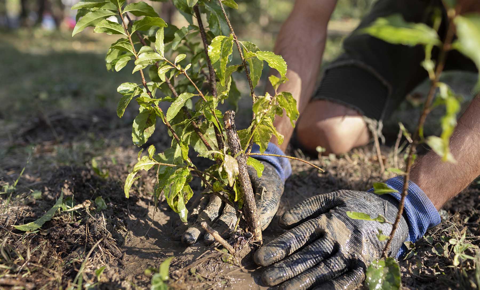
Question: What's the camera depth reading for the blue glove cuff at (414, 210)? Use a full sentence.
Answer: The camera is separated from the blue glove cuff at (414, 210) by 53.1 cm.

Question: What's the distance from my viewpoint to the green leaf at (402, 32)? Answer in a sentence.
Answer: The camera's distance to the green leaf at (402, 32) comes out to 32.4 cm.

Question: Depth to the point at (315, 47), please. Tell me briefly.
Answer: The camera depth at the point at (315, 47) is 77.5 cm.

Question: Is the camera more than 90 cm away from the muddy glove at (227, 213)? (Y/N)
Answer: N

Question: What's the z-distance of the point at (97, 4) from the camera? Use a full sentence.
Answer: The camera is separated from the point at (97, 4) by 49.4 cm.

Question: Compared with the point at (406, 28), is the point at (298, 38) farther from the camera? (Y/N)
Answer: Y

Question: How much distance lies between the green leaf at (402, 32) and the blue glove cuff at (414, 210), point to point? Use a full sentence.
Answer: The actual distance between the green leaf at (402, 32) and the blue glove cuff at (414, 210) is close to 28.7 cm.

